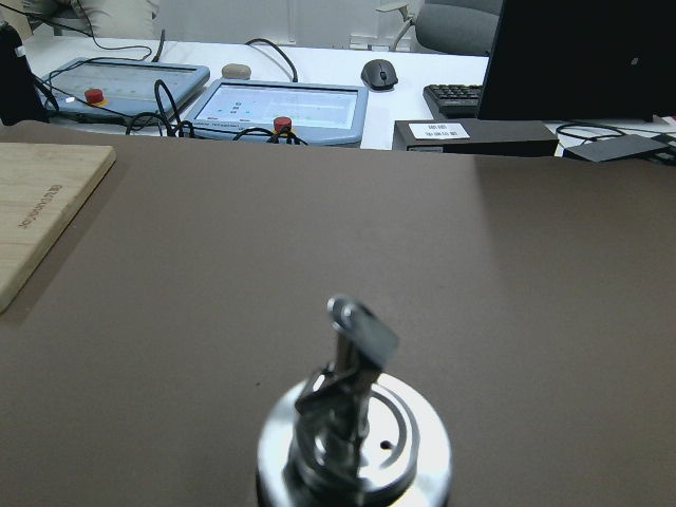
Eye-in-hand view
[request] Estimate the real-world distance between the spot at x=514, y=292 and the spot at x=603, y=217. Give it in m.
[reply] 0.164 metres
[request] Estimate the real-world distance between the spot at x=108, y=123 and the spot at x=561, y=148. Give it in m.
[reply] 0.754 metres
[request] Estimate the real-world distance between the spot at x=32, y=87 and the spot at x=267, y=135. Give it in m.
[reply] 0.339 metres
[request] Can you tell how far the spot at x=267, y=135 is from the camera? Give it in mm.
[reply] 715 millimetres
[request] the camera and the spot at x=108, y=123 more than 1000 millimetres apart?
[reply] no
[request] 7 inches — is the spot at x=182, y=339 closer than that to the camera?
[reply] no
